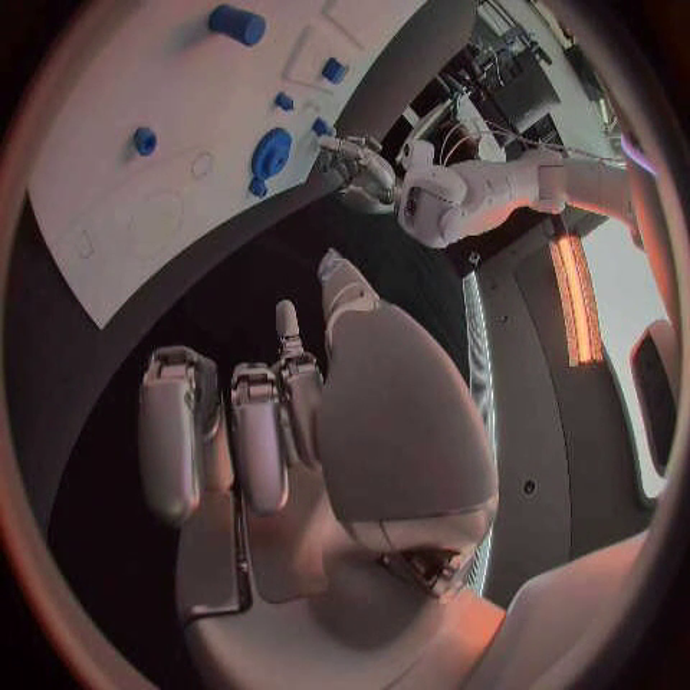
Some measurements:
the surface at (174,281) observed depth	20 centimetres
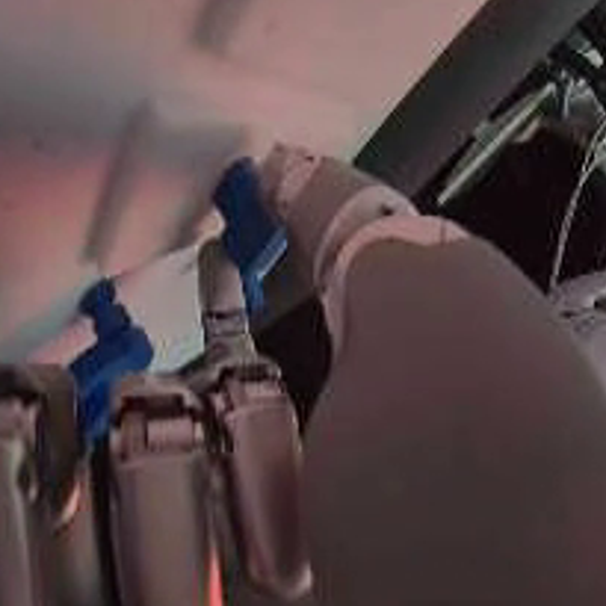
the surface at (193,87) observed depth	9 centimetres
